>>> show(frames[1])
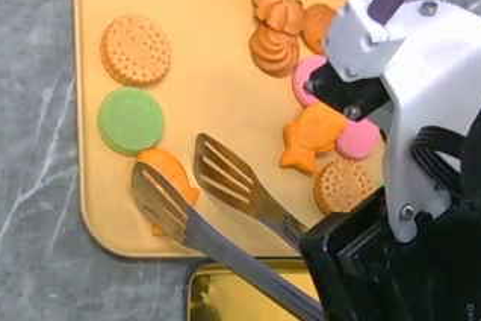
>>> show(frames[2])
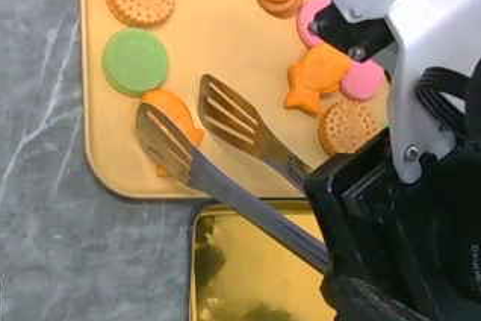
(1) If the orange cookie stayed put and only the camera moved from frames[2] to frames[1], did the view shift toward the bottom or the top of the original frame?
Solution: The top
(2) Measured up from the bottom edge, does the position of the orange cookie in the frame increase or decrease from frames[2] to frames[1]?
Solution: Decrease
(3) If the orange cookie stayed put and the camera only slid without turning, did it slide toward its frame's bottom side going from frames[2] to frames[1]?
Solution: No
